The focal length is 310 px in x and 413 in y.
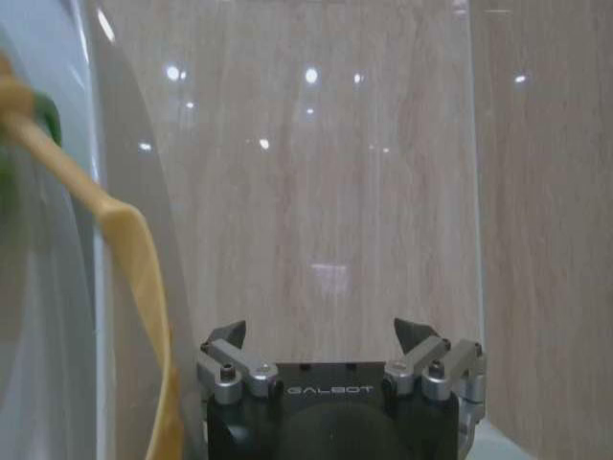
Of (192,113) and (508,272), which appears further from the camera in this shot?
(192,113)

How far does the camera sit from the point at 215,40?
0.612 metres

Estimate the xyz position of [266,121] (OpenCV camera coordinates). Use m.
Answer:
(-0.082, -0.163, 0.597)

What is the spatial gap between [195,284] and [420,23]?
576 millimetres

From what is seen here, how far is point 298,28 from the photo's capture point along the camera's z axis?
0.618 metres

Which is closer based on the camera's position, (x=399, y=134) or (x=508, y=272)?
(x=508, y=272)

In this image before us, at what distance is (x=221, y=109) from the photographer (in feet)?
1.960

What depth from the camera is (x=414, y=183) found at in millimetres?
586

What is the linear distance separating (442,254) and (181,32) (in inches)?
23.52

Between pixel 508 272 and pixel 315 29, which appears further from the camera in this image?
pixel 315 29

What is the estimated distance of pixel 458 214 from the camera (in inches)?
22.74

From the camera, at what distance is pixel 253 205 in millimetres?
580

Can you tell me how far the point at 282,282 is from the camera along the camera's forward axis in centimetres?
56.7

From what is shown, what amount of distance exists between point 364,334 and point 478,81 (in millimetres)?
420

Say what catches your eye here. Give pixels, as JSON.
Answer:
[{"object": "band", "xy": [134, 259]}]

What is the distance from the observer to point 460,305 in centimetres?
55.9

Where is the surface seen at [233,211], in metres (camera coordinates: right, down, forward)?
(-0.142, -0.032, 0.579)

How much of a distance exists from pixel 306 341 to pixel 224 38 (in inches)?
18.35
